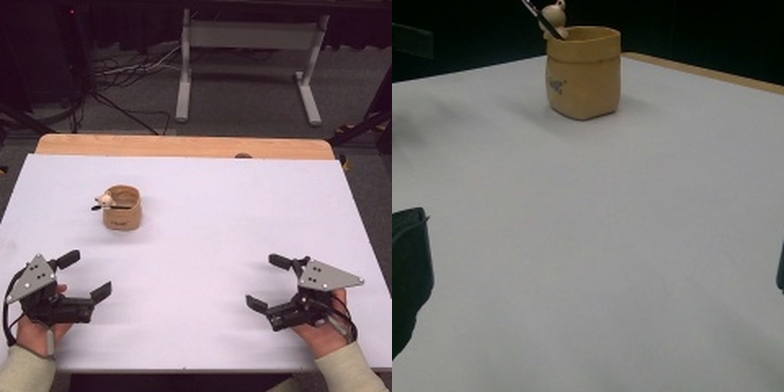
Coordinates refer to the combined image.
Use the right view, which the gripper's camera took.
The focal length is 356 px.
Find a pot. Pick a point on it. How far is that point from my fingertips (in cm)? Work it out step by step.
Where the fingertips would meet: at (598, 216), depth: about 11.2 cm
Pot: at (582, 72), depth: about 33.7 cm
Ahead = object depth - fingertip depth = 33.7 - 11.2 = 22.5 cm
Right of the fingertips: about 0.2 cm
Down from the fingertips: about -12.3 cm
Total distance = sqrt(ahead^2 + right^2 + down^2) = sqrt(22.5^2 + 0.2^2 + (-12.3)^2) = 25.6 cm
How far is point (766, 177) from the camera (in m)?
0.258
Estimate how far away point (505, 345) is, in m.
0.152
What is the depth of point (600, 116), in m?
0.372
